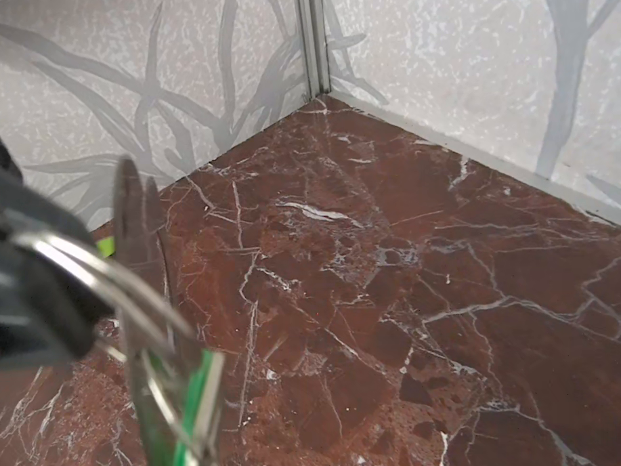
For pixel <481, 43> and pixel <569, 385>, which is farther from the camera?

pixel <481, 43>

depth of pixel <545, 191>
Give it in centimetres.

around 59.3 cm

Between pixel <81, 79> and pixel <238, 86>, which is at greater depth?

pixel <238, 86>

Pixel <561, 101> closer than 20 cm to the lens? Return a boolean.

false

